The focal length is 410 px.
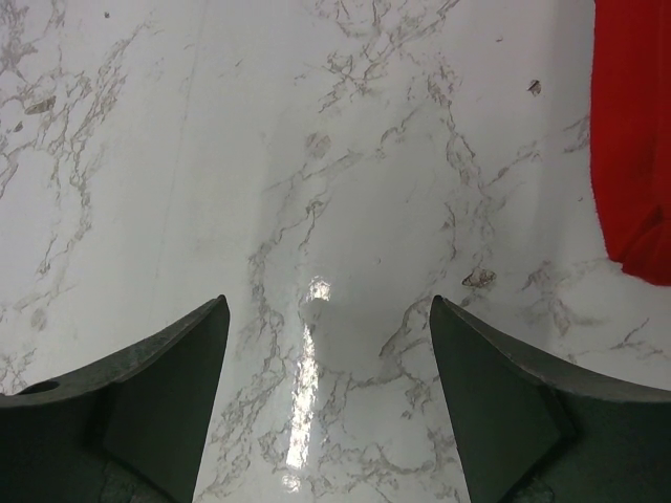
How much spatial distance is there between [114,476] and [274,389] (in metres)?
0.119

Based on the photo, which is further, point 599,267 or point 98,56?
point 98,56

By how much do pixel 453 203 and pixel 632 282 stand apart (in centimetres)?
7.2

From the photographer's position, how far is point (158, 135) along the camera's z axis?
226 mm

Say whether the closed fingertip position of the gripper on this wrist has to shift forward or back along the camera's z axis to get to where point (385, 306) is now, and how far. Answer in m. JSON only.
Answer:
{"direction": "forward", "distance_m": 0.029}

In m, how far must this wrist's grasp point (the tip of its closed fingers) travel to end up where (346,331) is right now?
0.037

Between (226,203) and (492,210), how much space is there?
4.96 inches

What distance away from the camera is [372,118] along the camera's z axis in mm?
189

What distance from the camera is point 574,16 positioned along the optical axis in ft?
0.548

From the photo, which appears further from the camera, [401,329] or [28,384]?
[28,384]

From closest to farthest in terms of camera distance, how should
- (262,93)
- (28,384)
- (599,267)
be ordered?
(599,267)
(262,93)
(28,384)

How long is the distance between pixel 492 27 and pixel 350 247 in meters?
0.114

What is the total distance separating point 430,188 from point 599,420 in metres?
0.132

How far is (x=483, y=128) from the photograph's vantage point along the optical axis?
17.3cm

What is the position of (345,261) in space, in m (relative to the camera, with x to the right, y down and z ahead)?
(0.005, 0.004, 0.185)

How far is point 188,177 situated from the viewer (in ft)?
0.712

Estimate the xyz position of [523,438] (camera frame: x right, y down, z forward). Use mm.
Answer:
(36, 36, 78)

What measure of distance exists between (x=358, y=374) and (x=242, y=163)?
0.117 metres

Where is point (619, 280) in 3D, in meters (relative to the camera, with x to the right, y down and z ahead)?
(0.107, 0.010, 0.152)

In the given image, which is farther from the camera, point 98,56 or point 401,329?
point 98,56

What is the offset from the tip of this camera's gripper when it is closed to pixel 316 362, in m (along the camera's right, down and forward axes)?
(-0.006, 0.029, 0.035)

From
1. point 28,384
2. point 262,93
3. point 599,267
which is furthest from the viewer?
point 28,384

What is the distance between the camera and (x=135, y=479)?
3.16 inches

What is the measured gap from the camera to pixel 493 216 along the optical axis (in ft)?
0.551

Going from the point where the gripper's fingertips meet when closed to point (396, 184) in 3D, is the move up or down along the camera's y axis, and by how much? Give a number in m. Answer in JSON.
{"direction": "up", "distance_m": 0.051}

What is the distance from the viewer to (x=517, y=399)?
0.263 feet

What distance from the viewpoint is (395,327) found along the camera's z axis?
175mm
